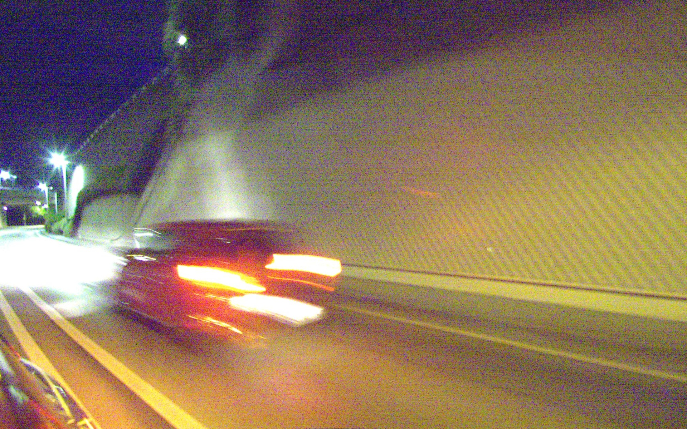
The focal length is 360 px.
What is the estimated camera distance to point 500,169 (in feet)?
17.5

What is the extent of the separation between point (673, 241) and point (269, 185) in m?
7.47

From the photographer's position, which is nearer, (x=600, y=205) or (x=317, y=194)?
(x=600, y=205)

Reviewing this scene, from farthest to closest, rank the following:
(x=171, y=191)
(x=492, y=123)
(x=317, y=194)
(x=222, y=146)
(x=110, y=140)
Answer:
(x=110, y=140)
(x=171, y=191)
(x=222, y=146)
(x=317, y=194)
(x=492, y=123)

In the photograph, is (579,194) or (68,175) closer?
(579,194)

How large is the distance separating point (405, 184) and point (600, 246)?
298cm

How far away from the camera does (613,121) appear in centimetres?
443

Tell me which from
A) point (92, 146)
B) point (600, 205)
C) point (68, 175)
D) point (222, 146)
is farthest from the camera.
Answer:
point (68, 175)

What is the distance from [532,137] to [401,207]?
7.70 feet

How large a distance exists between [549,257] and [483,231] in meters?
0.95

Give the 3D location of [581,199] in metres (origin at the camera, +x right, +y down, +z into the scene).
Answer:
(3.20, -0.17, 4.68)

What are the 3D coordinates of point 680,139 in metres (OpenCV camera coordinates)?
(3.87, -0.81, 4.04)

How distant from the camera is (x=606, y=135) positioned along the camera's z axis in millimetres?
4478

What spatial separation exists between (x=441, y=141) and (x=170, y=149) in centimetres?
1052

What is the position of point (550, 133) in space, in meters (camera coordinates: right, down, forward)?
(2.91, -1.06, 4.90)

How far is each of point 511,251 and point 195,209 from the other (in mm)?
9690

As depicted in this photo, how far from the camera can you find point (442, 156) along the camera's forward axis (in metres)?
5.89

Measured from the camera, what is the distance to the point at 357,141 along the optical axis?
713 centimetres

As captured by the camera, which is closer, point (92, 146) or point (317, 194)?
point (317, 194)

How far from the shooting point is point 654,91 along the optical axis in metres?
4.16

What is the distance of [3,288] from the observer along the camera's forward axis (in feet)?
27.0

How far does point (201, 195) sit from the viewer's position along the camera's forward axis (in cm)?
1141

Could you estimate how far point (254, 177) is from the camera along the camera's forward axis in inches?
371
